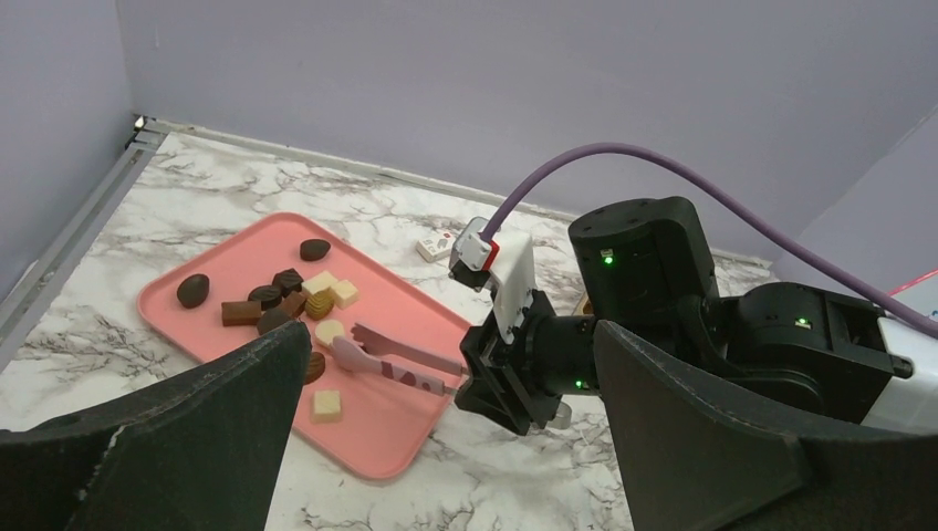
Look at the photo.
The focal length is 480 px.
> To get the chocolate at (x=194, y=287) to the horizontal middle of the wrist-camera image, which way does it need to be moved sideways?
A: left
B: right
B
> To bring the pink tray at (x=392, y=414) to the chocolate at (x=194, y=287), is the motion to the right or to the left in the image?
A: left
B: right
A
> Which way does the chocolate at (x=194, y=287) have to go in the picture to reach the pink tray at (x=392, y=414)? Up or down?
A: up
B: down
B
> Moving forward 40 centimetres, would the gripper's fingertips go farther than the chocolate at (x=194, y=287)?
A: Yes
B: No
A
